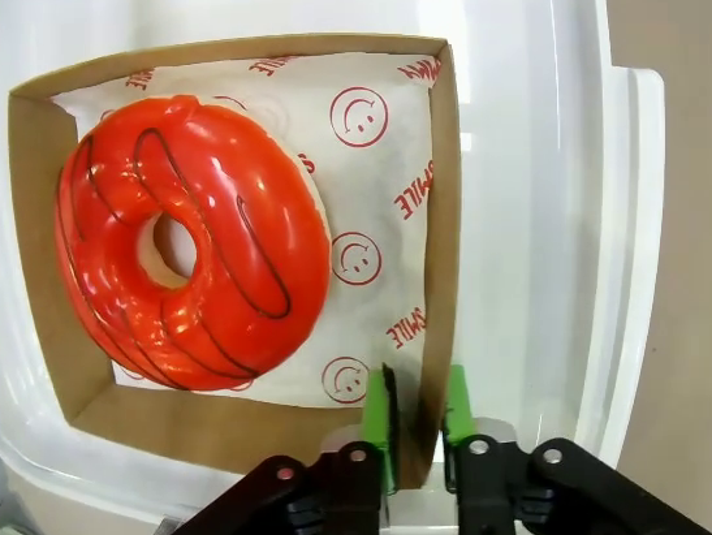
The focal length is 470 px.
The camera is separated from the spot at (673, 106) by 12.6 cm.
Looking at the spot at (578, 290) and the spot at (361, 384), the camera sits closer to the spot at (578, 290).
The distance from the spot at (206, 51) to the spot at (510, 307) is 12.2 cm.
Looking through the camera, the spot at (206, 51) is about 12.1 cm away.
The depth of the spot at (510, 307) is 14.7 cm.
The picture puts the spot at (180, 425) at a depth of 16.6 cm.
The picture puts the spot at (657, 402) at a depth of 16.0 cm.
